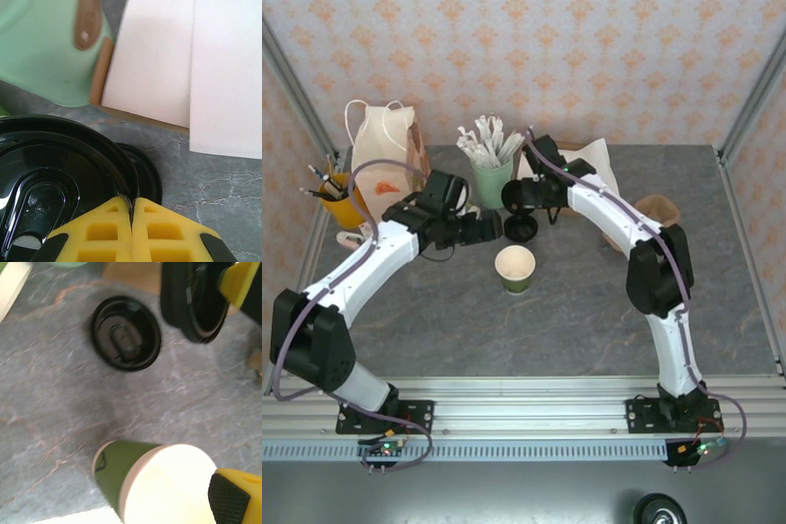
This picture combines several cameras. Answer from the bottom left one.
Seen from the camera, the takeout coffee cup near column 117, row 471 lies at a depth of 18.5 cm.
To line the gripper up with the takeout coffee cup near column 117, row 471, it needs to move 1.2 cm to the right.
